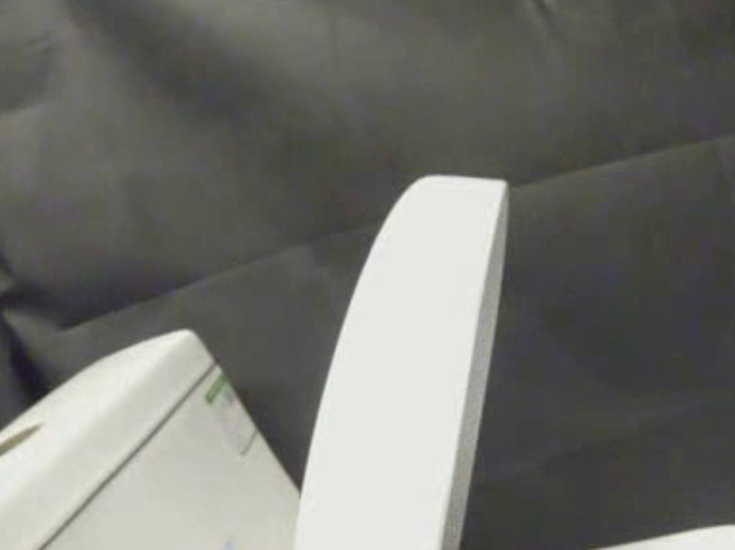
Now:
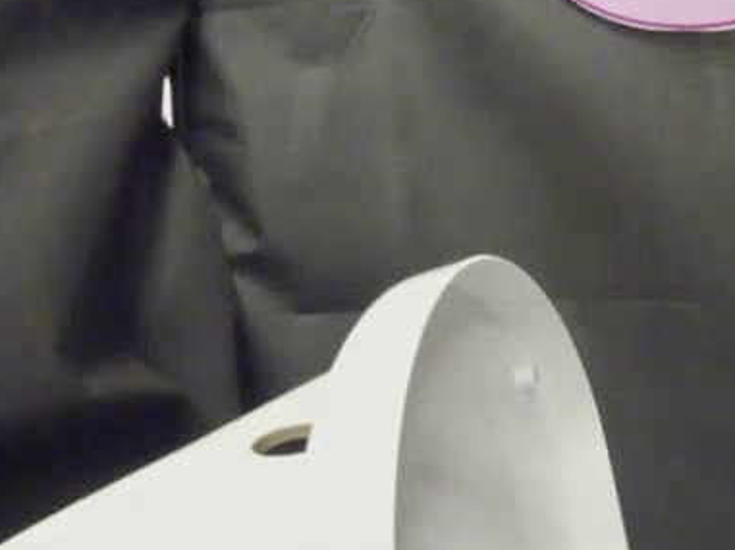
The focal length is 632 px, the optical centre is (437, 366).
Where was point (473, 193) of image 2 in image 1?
[182, 180]
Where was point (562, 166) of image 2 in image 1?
[250, 130]
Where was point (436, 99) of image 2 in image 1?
[125, 103]
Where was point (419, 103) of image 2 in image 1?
[111, 111]
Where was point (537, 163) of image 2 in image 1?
[226, 133]
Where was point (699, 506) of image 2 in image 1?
[502, 410]
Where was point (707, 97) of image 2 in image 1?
[372, 24]
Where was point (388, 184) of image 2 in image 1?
[107, 191]
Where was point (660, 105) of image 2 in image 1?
[327, 45]
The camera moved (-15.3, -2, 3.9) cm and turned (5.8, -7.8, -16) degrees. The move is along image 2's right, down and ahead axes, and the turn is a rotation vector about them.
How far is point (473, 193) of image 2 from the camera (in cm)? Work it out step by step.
Same point in image 1: (182, 180)
Lens distortion: too large to triangulate
Depth by eye ≈ 59.2 cm
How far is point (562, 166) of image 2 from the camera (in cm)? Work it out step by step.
Same point in image 1: (250, 130)
Lens distortion: too large to triangulate
Depth by eye ≈ 57.4 cm
